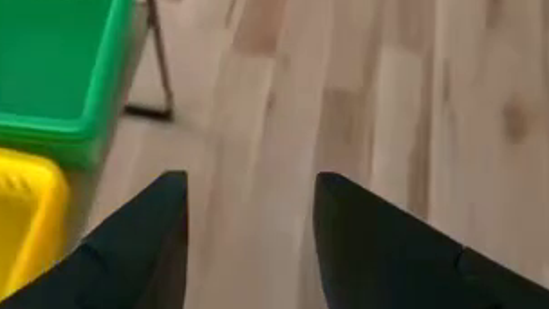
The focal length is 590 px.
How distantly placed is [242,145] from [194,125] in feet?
0.14

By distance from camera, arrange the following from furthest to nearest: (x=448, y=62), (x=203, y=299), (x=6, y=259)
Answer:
(x=448, y=62) → (x=203, y=299) → (x=6, y=259)

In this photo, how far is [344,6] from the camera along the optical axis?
0.53 metres

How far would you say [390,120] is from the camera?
18.95 inches

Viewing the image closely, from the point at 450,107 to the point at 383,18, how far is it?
3.91 inches

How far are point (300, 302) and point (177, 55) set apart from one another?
22.5 centimetres

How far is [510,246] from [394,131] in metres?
0.12

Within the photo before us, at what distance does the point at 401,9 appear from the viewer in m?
0.53

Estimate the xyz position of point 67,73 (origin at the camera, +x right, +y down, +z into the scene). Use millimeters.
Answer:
(-109, -43, 297)

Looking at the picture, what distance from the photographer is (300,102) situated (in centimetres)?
48.3

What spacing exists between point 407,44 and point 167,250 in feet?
1.53

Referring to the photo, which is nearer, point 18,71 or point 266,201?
point 18,71

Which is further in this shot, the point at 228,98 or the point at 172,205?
the point at 228,98

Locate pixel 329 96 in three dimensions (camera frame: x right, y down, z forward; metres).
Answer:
(0.044, -0.048, 0.487)

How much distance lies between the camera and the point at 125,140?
45.8cm

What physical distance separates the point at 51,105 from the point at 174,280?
23.2 centimetres

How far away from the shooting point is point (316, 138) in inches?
18.50

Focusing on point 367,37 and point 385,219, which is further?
point 367,37

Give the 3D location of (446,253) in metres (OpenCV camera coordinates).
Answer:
(0.021, 0.012, 0.077)

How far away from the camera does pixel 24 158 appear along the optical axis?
0.23 m

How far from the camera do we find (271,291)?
1.373 ft

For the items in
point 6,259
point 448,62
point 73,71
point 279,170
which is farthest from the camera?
point 448,62

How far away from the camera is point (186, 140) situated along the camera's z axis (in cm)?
46.2
